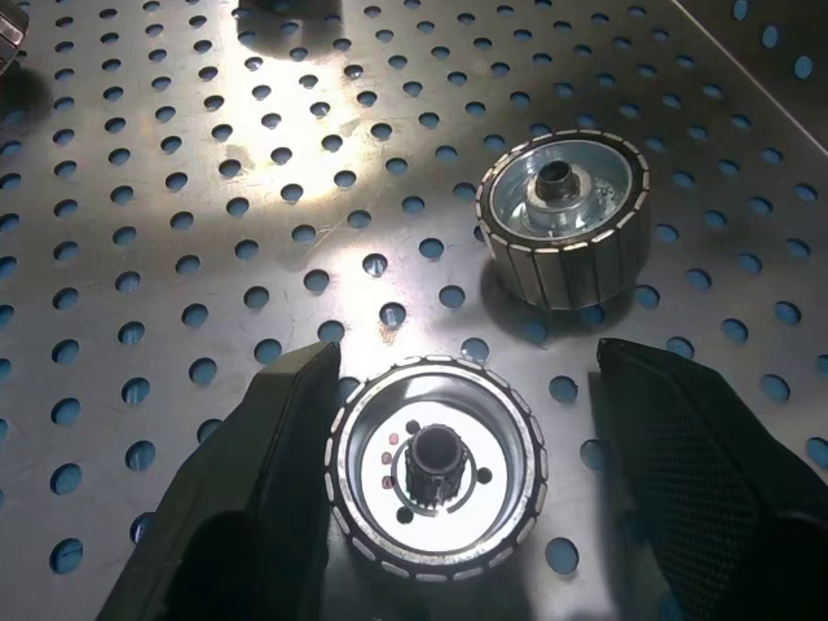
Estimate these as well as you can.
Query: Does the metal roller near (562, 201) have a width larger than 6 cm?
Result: No.
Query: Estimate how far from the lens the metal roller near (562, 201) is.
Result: Around 10.7 cm.
